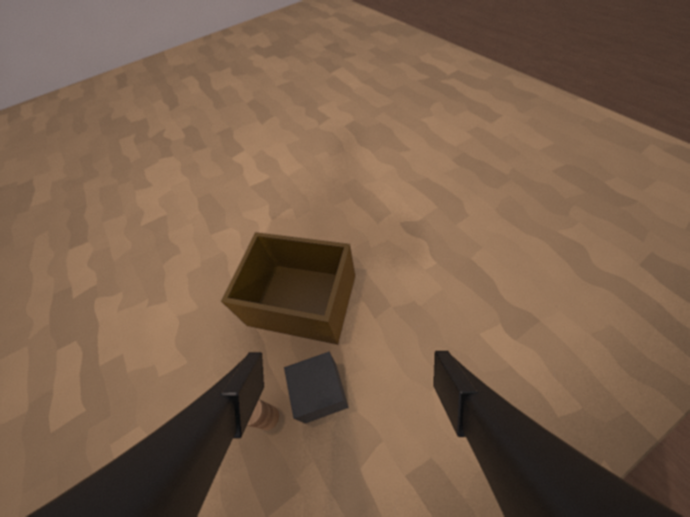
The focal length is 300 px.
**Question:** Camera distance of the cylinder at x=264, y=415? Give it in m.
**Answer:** 0.216 m

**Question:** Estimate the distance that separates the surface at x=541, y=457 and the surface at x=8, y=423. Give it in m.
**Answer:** 0.410 m

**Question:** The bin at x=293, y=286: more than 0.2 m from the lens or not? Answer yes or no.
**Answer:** Yes

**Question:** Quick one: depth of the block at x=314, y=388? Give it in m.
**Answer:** 0.220 m

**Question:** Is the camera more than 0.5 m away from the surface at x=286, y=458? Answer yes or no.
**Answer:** No

